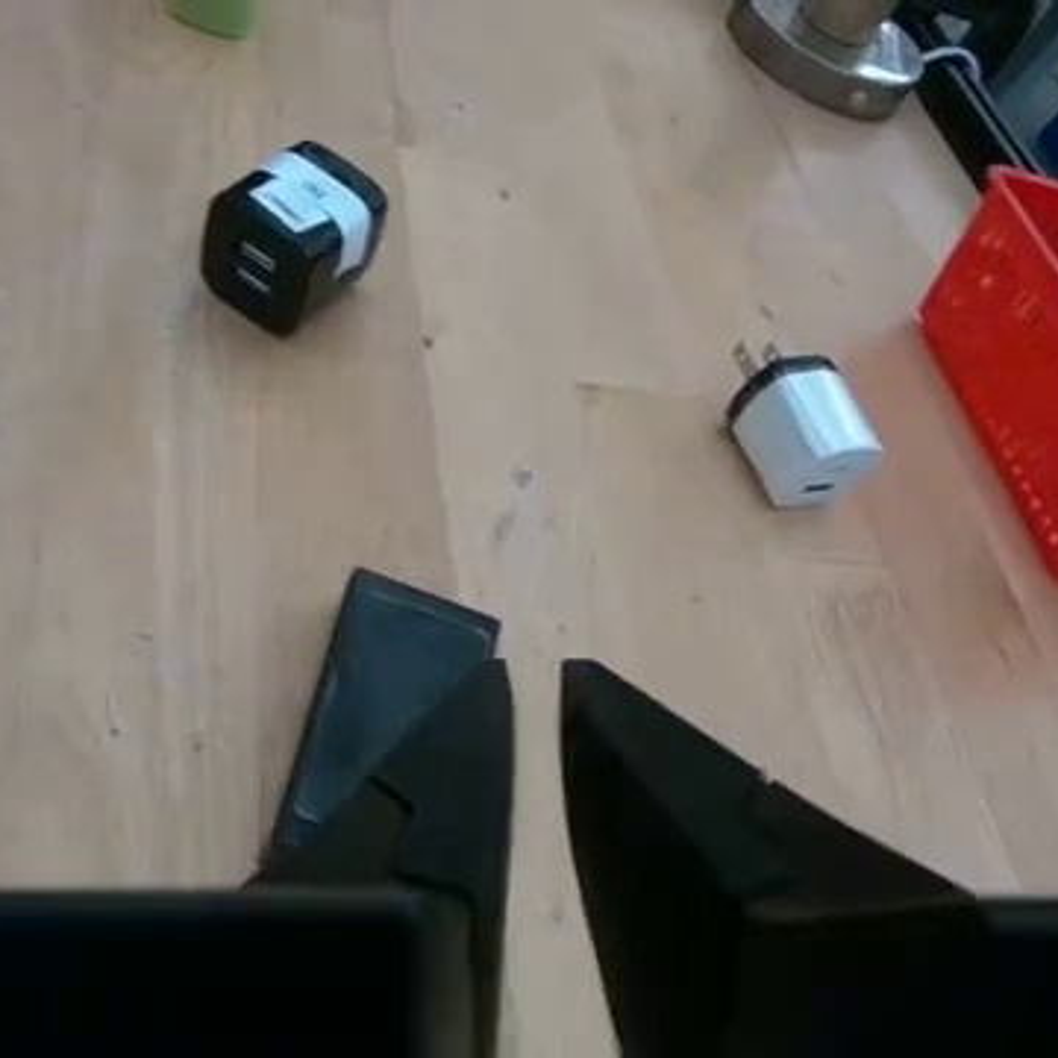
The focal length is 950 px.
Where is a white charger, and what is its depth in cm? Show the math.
Location: (803, 436)
Endpoints: (758, 357), (837, 491)
Apparent size = sqrt((837 - 758)^2 + (491 - 357)^2) = 156 px
Actual size: about 4.5 cm
Depth = focal length * actual size / apparent size = 950 * 4.5 / 156 = 27.4 cm
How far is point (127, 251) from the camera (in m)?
0.253
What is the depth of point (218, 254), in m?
0.243
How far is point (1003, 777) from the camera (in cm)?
25.2
